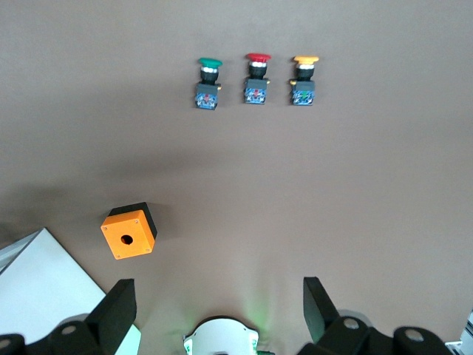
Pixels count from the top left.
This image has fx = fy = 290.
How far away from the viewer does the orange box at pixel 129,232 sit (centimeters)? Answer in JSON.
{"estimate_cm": 51.6}
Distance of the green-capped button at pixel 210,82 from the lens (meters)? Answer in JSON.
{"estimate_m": 0.463}
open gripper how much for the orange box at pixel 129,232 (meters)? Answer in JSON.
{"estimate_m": 0.092}
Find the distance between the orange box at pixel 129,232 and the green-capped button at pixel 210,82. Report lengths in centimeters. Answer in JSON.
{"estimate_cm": 30.0}
